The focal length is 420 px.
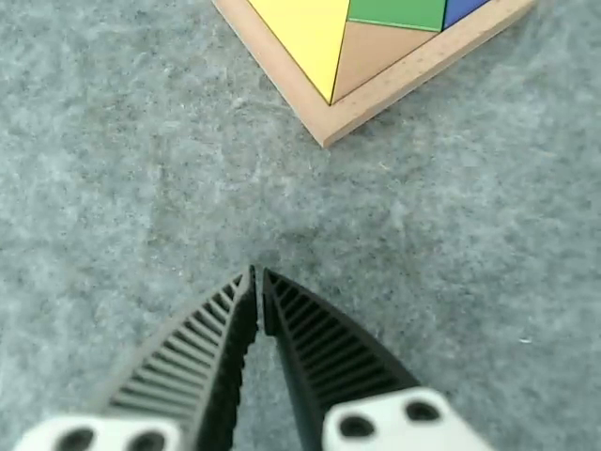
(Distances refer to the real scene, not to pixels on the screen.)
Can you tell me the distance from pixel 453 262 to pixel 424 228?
0.015 m

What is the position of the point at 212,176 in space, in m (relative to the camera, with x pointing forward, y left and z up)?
(0.163, 0.033, 0.020)

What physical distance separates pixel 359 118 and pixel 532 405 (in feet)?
0.372

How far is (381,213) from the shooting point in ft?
0.507

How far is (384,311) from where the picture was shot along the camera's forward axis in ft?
0.482

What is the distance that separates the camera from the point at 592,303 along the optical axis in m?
0.142

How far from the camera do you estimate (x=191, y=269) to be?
155mm

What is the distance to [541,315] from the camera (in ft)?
0.467

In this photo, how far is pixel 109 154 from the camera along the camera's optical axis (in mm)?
169

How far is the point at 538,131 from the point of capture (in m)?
0.157

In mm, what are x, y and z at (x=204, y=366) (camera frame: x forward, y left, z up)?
(90, 20, -29)

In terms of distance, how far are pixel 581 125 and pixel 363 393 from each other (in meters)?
0.136

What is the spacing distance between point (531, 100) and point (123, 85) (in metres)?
0.161

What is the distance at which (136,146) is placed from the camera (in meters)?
0.169

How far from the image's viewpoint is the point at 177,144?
6.59 inches

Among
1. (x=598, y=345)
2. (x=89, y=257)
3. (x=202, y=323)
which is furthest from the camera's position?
(x=89, y=257)

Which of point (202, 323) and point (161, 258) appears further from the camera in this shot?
point (161, 258)

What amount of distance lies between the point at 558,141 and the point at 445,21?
6.1 cm

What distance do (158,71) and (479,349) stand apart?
6.35 inches

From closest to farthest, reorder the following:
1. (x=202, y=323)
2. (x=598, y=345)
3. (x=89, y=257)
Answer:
(x=202, y=323) < (x=598, y=345) < (x=89, y=257)

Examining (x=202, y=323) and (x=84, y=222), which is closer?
(x=202, y=323)

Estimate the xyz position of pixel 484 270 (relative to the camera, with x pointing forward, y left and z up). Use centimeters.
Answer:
(14.7, -6.4, -1.5)
